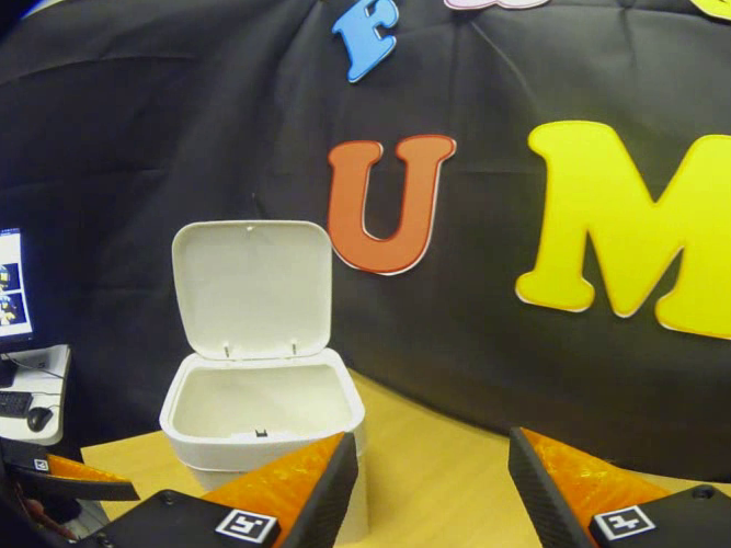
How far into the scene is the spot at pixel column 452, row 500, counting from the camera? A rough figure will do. 43 cm.
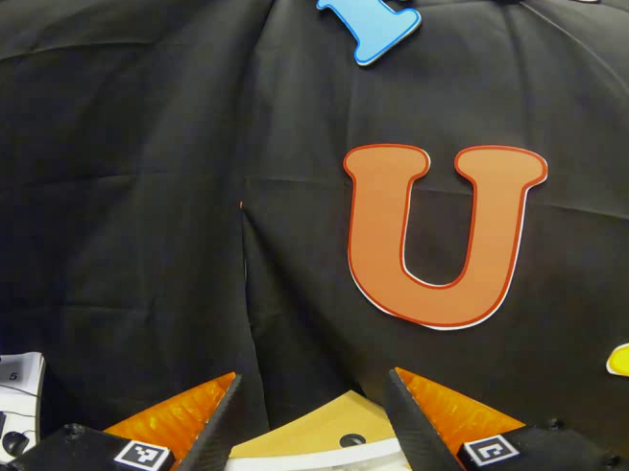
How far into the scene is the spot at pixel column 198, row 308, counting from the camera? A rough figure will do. 66 cm.
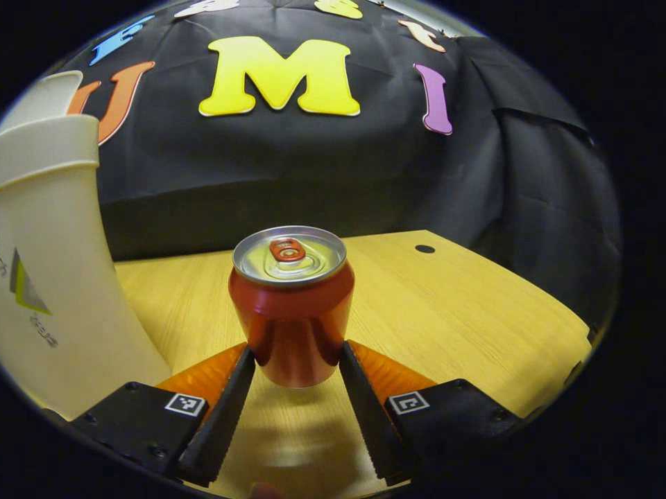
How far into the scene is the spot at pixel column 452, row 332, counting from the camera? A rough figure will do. 24 cm.
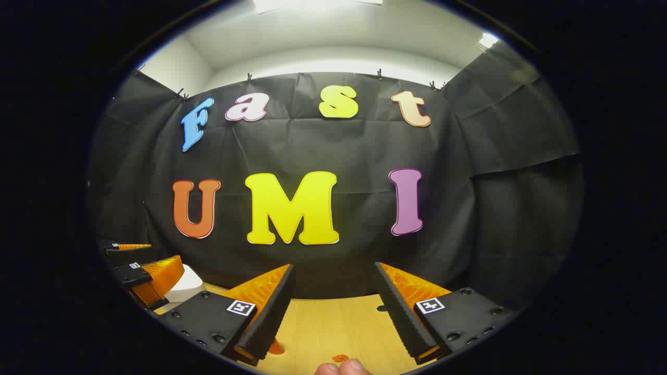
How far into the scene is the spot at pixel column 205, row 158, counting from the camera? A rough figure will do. 56 cm.
